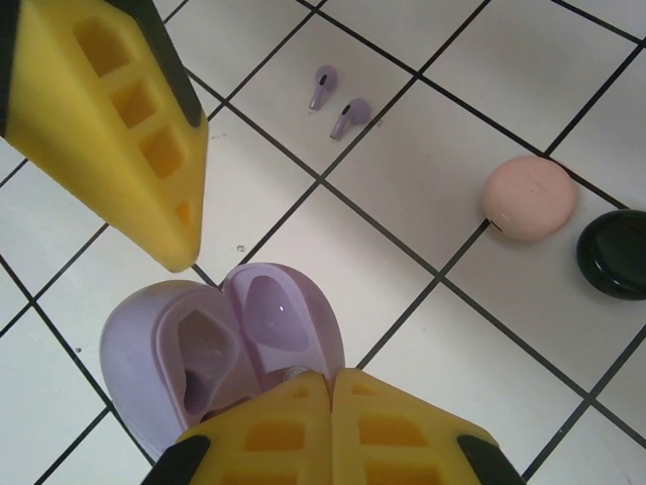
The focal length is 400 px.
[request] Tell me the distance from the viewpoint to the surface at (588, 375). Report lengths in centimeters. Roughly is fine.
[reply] 21cm
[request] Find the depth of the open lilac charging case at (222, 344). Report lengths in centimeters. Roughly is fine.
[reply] 8cm
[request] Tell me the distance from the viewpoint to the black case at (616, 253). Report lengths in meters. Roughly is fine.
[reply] 0.21m
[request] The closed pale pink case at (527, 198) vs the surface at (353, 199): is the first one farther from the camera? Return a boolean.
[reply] false
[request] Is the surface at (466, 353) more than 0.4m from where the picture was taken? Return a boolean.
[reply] false
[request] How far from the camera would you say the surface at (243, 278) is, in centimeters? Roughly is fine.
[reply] 8cm
